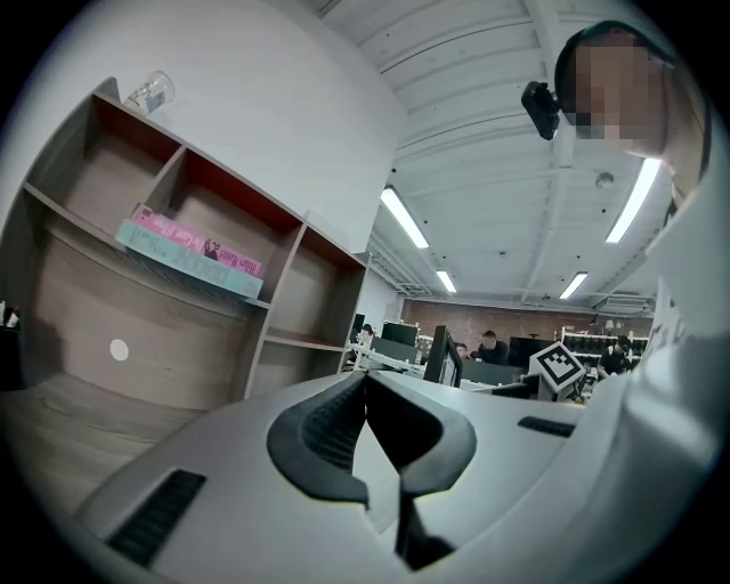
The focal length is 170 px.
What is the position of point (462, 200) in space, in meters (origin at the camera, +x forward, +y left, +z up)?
(1.916, -1.287, 1.172)

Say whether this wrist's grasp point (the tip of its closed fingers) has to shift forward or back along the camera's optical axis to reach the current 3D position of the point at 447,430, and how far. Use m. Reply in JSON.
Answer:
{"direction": "back", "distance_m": 0.063}

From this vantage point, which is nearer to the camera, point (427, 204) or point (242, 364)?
point (242, 364)

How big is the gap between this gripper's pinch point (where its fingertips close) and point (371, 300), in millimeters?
4696

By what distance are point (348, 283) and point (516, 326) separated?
5.265 metres

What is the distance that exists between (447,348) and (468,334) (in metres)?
5.250

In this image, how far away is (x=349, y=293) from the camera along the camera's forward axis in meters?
0.571

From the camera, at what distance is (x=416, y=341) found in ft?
8.133

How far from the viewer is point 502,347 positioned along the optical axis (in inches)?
85.39

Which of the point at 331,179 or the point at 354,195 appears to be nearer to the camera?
the point at 331,179

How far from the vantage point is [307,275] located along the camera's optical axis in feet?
1.779

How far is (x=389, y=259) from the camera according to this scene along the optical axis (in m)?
3.916

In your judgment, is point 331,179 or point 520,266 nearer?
point 331,179

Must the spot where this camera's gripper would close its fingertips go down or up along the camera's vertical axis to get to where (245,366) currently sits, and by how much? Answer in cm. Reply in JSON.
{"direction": "down", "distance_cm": 11.9}

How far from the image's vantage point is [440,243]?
9.669 ft

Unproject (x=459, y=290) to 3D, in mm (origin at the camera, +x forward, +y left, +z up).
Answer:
(4629, -2771, -11)

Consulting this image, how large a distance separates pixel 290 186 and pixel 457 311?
17.811 ft

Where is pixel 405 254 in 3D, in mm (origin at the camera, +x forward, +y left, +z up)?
(3680, -918, 771)

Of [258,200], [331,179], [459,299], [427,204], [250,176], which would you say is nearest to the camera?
[258,200]

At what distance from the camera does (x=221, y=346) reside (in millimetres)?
351

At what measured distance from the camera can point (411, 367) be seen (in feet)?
7.176

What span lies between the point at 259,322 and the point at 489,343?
291.4cm

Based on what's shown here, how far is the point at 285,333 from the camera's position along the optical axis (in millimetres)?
428

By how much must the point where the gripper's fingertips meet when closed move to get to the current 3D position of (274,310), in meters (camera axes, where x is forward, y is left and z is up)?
(0.353, 0.266, -0.007)

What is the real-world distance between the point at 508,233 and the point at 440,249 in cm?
124.1

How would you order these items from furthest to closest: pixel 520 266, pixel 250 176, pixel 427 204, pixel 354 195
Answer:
pixel 520 266
pixel 427 204
pixel 354 195
pixel 250 176

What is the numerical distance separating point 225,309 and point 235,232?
0.647ft
